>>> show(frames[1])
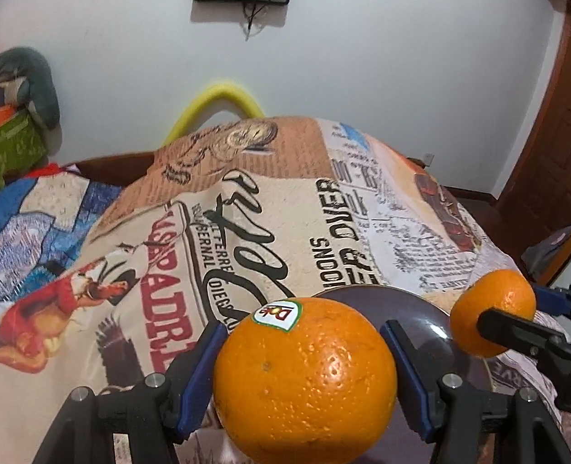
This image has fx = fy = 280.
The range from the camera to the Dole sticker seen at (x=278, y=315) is 88 millimeters.
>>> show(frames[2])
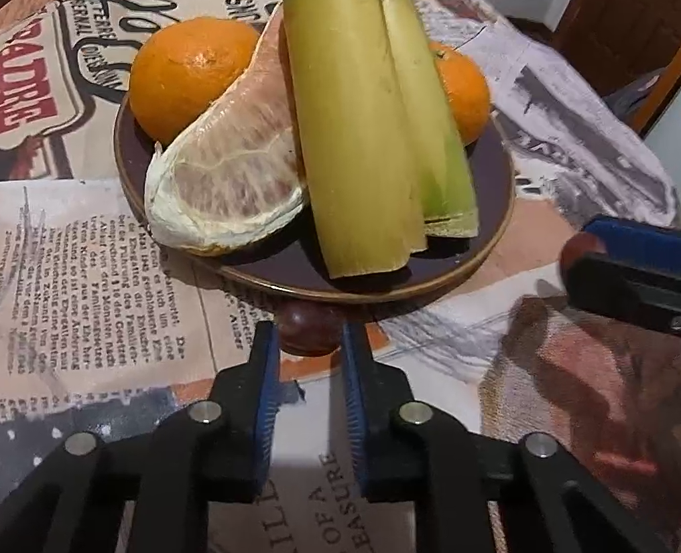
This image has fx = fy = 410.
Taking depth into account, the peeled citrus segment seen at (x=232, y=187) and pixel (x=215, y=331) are 48 millimeters apart.
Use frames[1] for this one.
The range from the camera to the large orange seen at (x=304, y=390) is 67 millimeters.
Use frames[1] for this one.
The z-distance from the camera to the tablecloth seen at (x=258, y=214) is 350 millimeters.
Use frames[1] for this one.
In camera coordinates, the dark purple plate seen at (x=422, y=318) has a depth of 223 millimeters.
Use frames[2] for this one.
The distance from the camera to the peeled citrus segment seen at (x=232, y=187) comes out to 127 millimeters.
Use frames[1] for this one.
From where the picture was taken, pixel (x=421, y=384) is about 66 millimeters away.
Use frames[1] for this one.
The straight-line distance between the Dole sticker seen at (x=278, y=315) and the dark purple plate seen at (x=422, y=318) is 192 millimeters.
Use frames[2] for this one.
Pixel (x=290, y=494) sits 109 millimeters from the camera.
